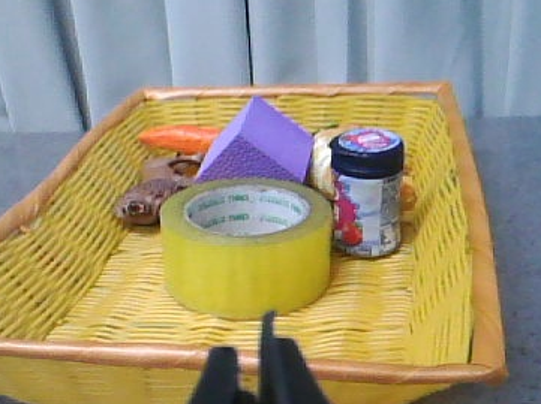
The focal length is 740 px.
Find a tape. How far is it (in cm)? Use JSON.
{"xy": [246, 246], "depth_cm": 42.9}
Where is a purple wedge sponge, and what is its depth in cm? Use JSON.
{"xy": [260, 145], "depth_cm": 52.6}
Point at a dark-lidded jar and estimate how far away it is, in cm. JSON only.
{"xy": [369, 193], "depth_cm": 48.2}
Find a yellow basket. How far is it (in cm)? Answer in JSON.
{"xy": [104, 376], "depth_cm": 34.3}
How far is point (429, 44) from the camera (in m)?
0.763
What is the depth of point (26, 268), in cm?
45.7
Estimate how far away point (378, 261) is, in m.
0.503
